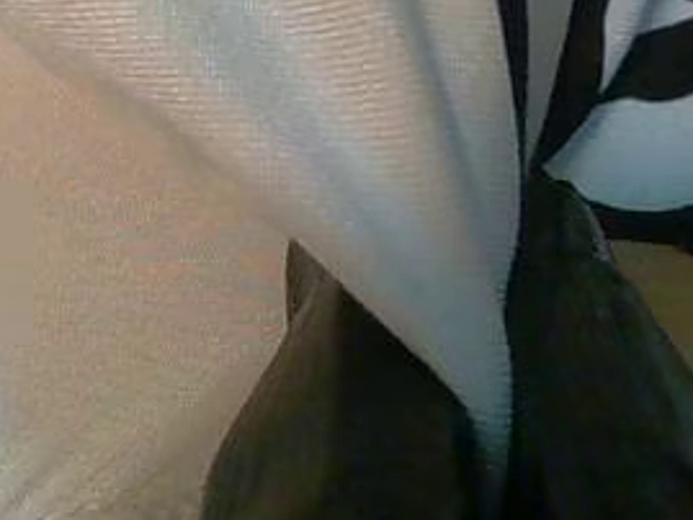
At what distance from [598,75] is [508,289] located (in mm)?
30

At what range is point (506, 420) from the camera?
0.220 feet

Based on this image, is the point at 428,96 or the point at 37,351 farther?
the point at 37,351

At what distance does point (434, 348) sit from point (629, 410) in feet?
0.040

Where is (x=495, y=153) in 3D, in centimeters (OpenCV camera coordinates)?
(1.0, -0.7, 6.8)

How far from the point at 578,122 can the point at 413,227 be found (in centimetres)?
3.5

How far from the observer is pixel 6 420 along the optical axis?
102 millimetres

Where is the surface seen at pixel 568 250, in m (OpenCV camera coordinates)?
(0.015, -0.001, 0.072)

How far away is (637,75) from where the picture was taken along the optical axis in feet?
0.311

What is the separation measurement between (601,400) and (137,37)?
0.035 meters

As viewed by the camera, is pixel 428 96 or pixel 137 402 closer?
pixel 428 96

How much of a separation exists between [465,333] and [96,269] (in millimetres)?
50

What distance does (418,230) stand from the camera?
65mm

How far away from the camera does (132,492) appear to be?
10.2cm

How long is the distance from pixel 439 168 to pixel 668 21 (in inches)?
1.62

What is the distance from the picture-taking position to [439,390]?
0.065m

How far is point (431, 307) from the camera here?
6.6 centimetres

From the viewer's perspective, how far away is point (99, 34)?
2.49 inches

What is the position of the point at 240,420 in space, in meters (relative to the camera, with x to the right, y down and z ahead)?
(-0.007, 0.010, 0.069)

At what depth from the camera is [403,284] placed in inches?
2.57
